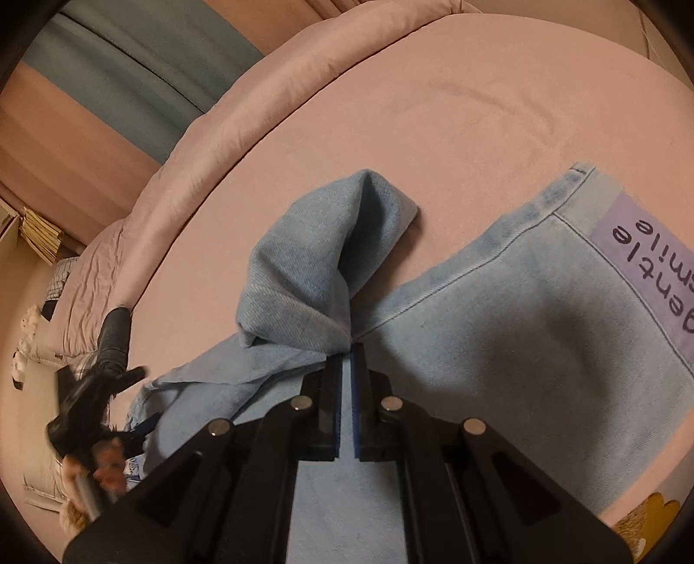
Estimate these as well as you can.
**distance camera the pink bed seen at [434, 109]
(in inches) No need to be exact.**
Maybe 8 in.

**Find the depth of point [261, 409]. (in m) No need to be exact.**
I'd estimate 0.16 m.

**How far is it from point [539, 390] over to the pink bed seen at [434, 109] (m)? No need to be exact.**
It comes to 0.25 m.

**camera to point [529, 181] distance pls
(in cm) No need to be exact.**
That's 13 cm.

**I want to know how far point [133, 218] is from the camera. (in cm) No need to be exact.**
It's 89 cm away.

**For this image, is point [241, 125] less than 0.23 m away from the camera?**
nope

